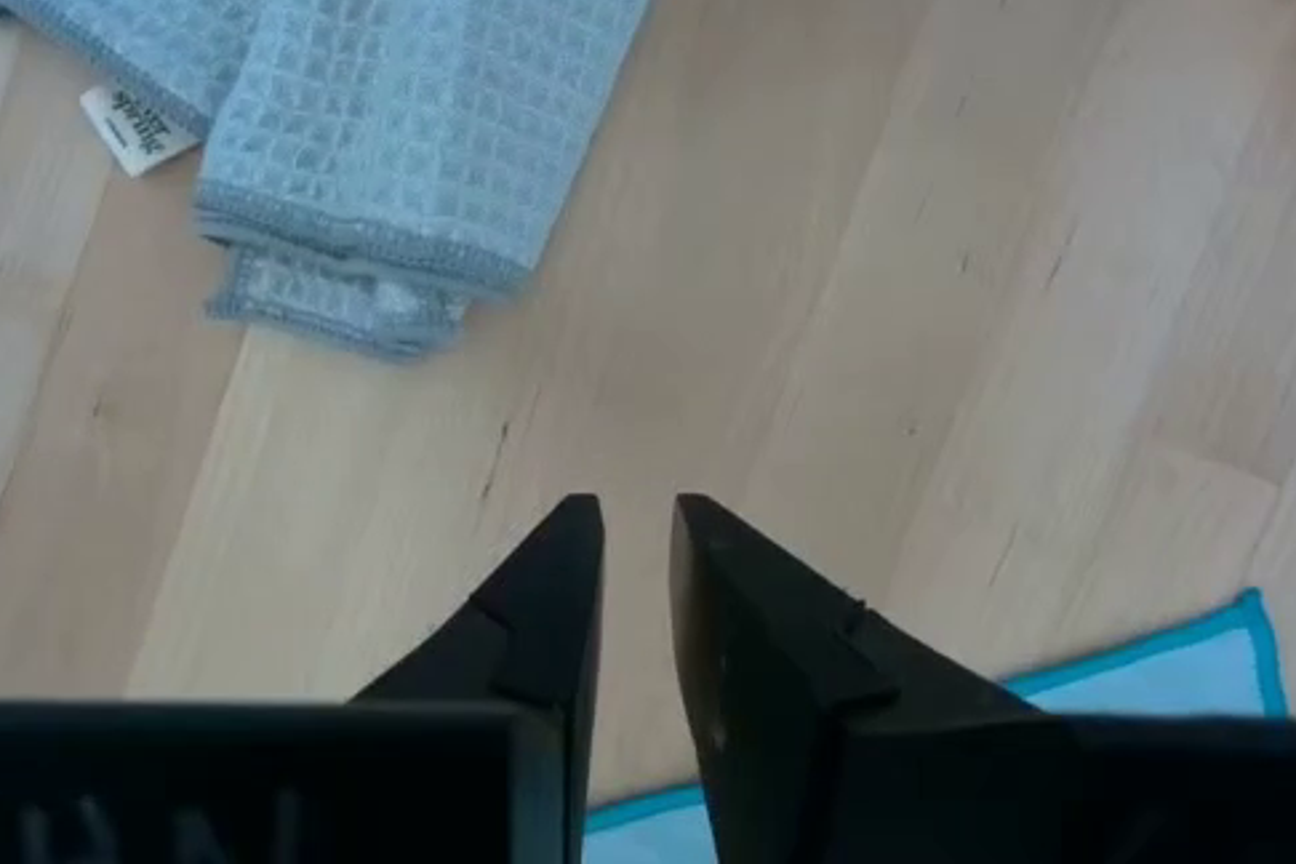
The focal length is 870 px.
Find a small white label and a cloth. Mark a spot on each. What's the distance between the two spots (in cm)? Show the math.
Small white label: pixel (142, 140), depth ~ 22.5 cm
Cloth: pixel (1198, 668), depth ~ 23.8 cm
Offset across the image ~ 32.1 cm
Depth offset = 23.8 - 22.5 = 1.3 cm
Straight-line distance = sqrt(offset across the image**2 + depth offset**2) = sqrt(32.1**2 + 1.3**2) = 32.1 cm
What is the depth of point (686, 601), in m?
0.096
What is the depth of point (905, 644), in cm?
6.8
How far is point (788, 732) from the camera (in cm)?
6.8
